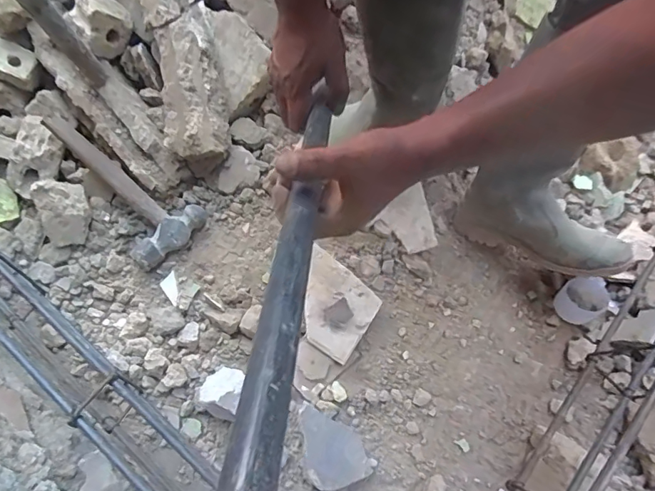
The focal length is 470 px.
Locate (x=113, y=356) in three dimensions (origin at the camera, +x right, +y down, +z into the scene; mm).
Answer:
(-337, 176, 697)

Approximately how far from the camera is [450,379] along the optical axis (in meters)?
0.79

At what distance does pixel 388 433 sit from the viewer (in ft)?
2.40

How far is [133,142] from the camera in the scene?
2.729ft

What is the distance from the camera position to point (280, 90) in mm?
570

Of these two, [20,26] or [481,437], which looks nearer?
[481,437]

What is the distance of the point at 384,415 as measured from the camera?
0.74 m

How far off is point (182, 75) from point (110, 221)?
276 millimetres

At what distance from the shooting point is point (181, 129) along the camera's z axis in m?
0.80

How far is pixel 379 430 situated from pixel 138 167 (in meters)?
0.60

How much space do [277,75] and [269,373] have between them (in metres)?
0.42

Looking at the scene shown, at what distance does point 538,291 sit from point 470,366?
0.678 ft

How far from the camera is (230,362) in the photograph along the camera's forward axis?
2.424 feet

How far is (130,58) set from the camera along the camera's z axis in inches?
34.61

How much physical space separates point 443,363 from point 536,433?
18.2 cm

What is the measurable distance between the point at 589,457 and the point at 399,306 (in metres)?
0.34

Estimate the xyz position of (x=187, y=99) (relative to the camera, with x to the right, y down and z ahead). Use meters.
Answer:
(-0.235, -0.238, 0.796)

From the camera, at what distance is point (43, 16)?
27.20 inches

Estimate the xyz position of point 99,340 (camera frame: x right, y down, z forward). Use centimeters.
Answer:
(-38.0, 16.0, 73.9)

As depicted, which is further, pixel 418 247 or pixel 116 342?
pixel 418 247
